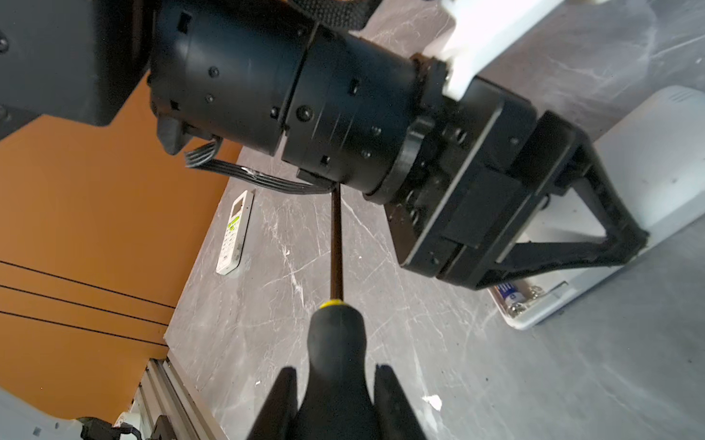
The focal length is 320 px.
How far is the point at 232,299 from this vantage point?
0.485m

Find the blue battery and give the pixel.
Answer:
(507, 290)

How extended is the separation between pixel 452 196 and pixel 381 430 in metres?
0.065

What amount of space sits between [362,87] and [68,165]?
2.369 feet

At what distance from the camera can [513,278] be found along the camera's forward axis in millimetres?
135

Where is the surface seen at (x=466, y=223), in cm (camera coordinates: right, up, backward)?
(3.8, -0.1, -11.1)

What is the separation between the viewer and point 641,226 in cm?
14.5

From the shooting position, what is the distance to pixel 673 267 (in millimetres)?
151

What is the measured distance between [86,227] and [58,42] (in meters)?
0.692

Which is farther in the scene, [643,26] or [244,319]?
[244,319]

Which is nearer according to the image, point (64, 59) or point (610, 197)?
point (64, 59)

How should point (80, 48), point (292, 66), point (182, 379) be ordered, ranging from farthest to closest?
1. point (182, 379)
2. point (292, 66)
3. point (80, 48)

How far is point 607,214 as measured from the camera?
0.130 m

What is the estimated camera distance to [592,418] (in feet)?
0.504

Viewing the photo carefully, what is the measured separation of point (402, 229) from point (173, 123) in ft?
0.320

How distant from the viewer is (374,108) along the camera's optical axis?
0.116m

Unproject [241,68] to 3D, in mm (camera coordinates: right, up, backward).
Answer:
(-38, 49, -106)

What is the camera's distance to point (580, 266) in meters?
0.144
